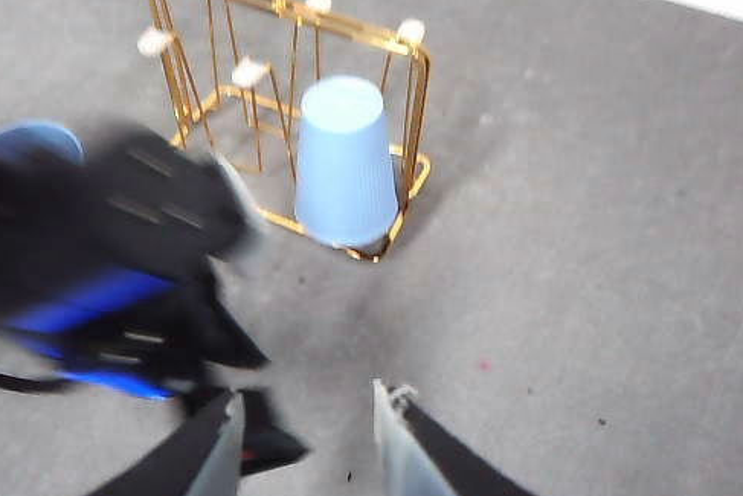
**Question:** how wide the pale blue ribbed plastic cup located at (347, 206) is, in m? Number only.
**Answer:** 0.070

